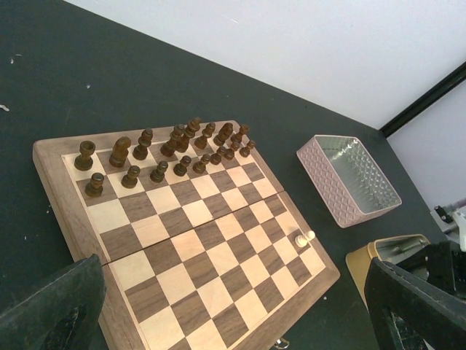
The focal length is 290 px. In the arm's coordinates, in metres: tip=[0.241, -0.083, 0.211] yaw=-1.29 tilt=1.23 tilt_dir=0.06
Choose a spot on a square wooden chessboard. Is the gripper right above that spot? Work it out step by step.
Square wooden chessboard: at (206, 267)
Where the gripper would land: below the picture
Offset right in the picture: about 0.070 m
Offset up in the picture: about 0.087 m
Picture right, in the arm's axes = (cos(yaw), sin(yaw)) = (cos(-1.29), sin(-1.29)) = (0.277, -0.961)
Picture up, in the arm's axes = (-sin(yaw), cos(yaw)) = (0.961, 0.277)
Move = offset right * picture right + offset up * picture up = 0.070 * (0.277, -0.961) + 0.087 * (0.961, 0.277) = (0.103, -0.043) m
Target = tip + move = (0.241, -0.083) + (0.103, -0.043) = (0.344, -0.126) m
Length of the move = sqrt(0.103^2 + (-0.043)^2) = 0.112 m
Lined up (within 0.02 m)? 0.112 >= 0.02, so no
